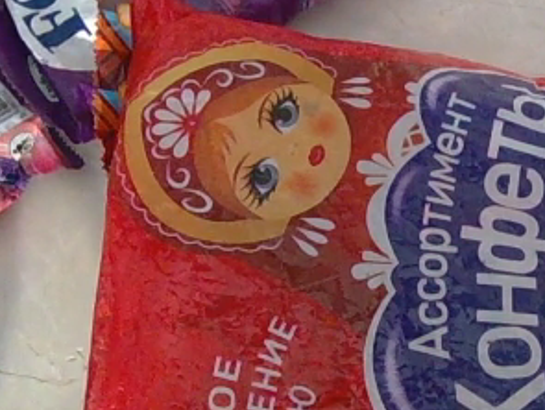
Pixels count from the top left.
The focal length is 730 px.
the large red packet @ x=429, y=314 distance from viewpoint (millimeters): 192
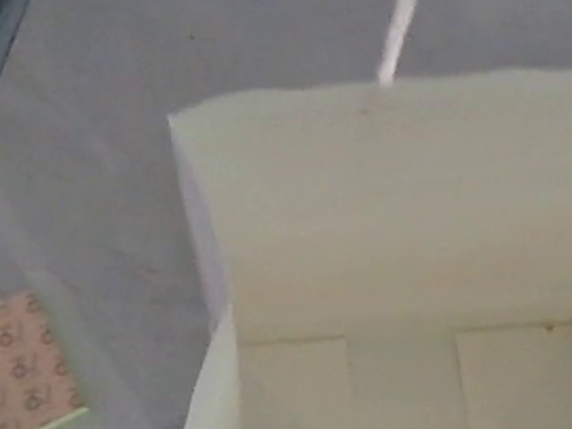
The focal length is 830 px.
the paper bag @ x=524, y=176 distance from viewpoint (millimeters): 290
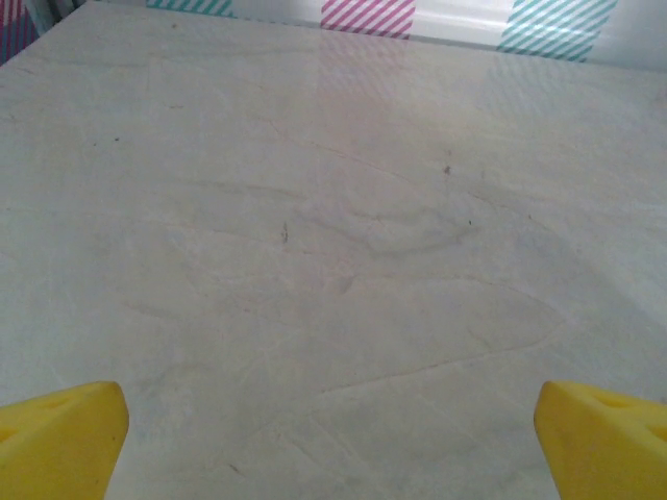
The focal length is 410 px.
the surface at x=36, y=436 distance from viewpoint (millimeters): 67
